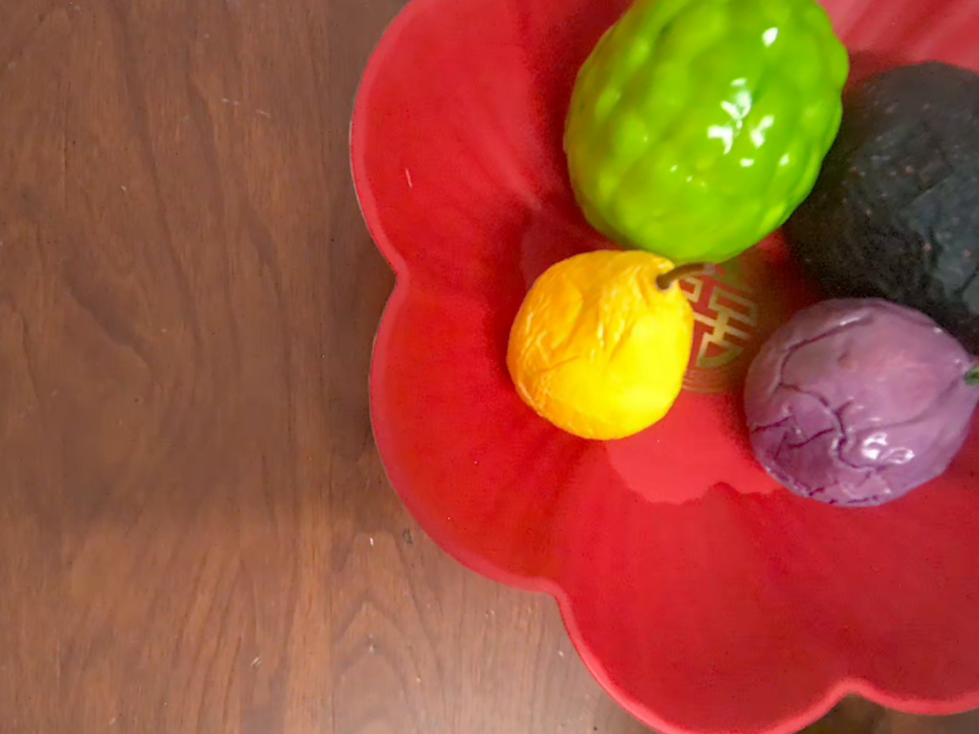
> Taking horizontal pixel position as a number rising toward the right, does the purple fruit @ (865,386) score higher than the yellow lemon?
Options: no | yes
yes
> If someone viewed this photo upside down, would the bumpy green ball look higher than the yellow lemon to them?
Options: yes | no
no
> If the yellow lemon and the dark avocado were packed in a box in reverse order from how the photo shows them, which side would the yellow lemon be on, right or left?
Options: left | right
right
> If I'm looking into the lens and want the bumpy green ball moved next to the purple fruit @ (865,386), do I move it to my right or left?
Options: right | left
left
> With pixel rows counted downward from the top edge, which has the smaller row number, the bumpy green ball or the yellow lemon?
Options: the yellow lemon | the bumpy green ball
the bumpy green ball
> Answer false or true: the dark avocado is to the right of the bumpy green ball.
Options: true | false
true
